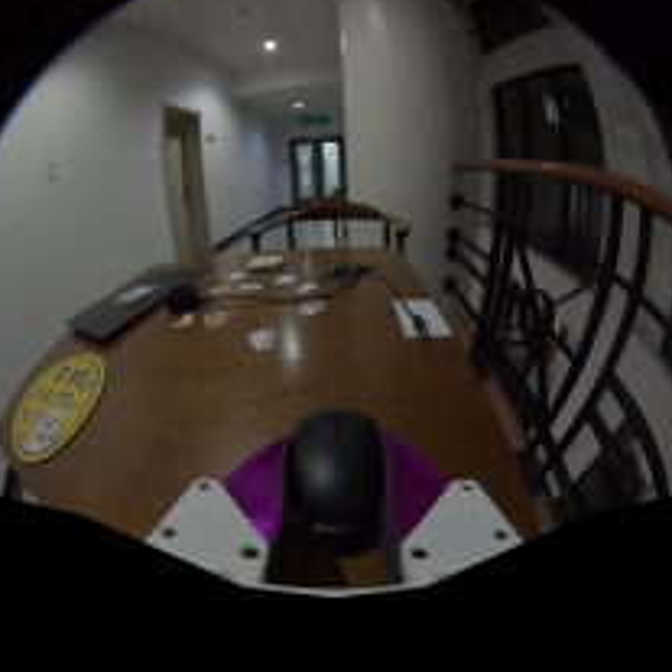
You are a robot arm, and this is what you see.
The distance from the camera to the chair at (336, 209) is 122.4 cm.
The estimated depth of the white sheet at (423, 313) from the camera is 37.7 cm.
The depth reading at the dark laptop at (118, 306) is 42.8 cm.
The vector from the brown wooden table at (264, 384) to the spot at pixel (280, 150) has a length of 717.3 cm.
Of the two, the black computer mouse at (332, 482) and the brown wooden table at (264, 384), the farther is the brown wooden table.
